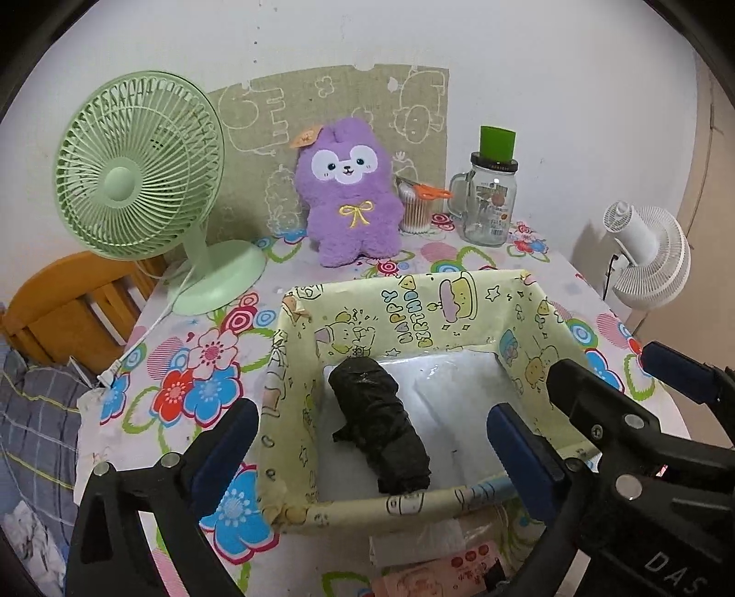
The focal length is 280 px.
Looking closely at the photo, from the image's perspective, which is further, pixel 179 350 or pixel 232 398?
pixel 179 350

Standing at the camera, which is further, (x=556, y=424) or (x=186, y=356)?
(x=186, y=356)

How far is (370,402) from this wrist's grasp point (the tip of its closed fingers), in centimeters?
7.5

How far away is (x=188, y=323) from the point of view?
32.8 centimetres

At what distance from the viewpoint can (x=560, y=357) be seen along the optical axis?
161 millimetres

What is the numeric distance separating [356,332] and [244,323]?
171 millimetres

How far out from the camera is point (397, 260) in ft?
1.289

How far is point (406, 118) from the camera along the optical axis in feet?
1.225

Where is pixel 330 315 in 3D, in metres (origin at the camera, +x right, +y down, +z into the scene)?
(-0.030, -0.004, 0.213)

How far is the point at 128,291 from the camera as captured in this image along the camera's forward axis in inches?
18.05

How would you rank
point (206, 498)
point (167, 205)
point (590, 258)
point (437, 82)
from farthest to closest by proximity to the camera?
point (590, 258) → point (437, 82) → point (167, 205) → point (206, 498)

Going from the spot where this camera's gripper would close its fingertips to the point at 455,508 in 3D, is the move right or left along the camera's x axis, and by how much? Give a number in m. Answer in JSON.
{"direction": "right", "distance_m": 0.036}

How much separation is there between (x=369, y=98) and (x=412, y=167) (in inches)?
5.81

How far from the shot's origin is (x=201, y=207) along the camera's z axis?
0.812ft

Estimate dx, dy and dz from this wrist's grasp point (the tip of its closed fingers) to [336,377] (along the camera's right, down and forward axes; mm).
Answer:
(-26, 10, 90)

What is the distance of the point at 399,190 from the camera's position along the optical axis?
1.368ft

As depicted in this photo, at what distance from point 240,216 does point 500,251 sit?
0.445 meters

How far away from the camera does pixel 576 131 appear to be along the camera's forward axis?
391 mm

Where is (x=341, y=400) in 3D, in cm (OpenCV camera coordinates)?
(-2.2, 6.1, 21.2)

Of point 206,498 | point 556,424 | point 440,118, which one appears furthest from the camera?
point 440,118

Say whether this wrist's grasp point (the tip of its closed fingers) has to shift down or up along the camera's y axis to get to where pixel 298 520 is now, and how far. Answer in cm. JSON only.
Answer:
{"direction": "down", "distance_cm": 4.8}

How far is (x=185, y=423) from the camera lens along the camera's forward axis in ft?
0.738

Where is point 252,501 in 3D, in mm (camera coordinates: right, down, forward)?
(-94, 145, 178)

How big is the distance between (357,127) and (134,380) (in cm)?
47.0

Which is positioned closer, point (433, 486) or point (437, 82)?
point (433, 486)

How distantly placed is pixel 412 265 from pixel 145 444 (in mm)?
400

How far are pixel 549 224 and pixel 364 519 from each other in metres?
0.719
